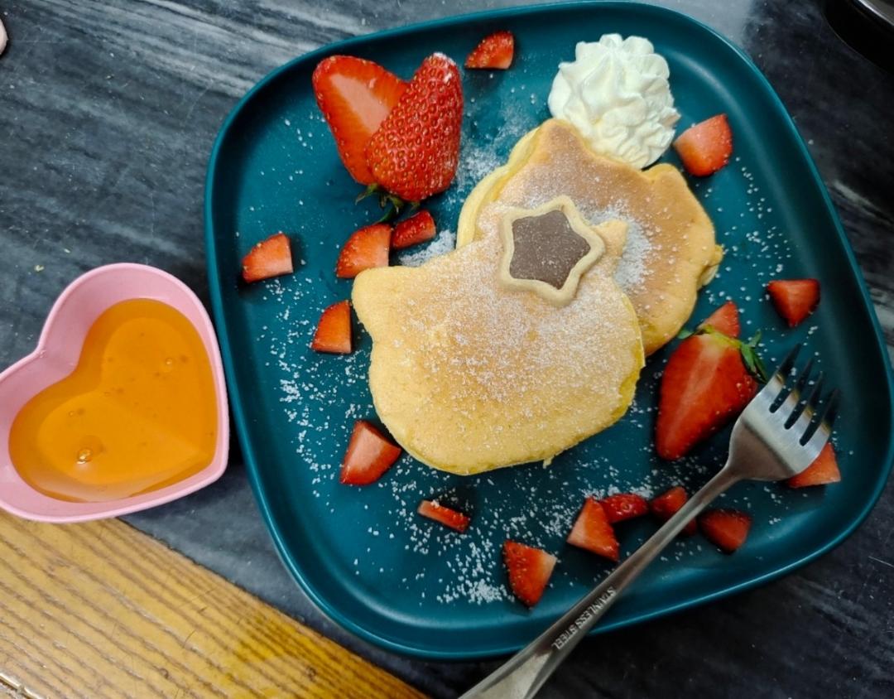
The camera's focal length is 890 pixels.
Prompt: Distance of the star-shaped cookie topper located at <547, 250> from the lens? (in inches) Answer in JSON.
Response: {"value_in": 11}

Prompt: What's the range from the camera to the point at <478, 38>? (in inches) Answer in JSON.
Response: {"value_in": 13}

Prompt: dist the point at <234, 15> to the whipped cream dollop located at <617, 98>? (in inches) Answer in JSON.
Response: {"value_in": 6}

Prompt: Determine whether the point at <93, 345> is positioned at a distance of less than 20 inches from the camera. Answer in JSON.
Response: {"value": true}

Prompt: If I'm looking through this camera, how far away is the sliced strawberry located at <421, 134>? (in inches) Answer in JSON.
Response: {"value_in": 12}

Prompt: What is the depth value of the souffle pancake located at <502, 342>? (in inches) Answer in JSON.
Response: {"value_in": 11}

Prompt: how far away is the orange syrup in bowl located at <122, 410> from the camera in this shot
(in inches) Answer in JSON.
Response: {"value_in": 12}

